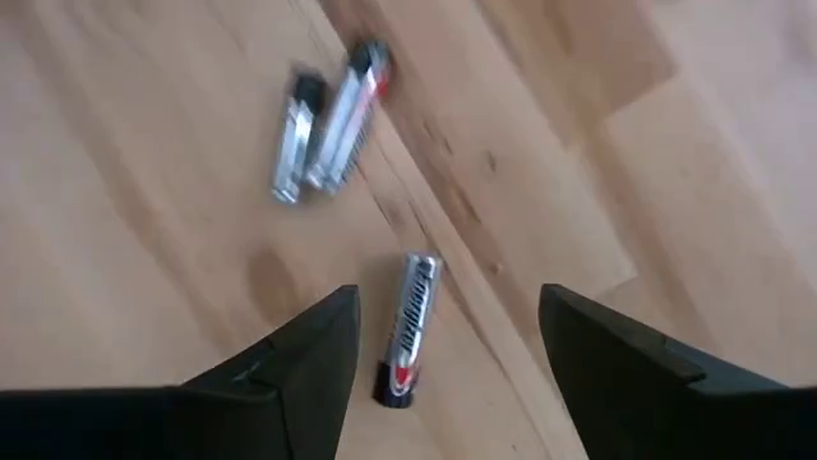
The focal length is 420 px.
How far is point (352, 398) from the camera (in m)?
0.15
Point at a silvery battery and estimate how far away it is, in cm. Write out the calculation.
Pixel: (304, 104)
Opposite edges: (280, 199), (312, 74)
Apparent size = sqrt((312 - 280)^2 + (199 - 74)^2) = 129 px
Real size ≈ 4.4 cm
Distance = focal length * real size / apparent size = 420 * 4.4 / 129 = 14.3 cm
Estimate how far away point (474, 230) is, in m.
0.14
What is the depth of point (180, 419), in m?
0.04
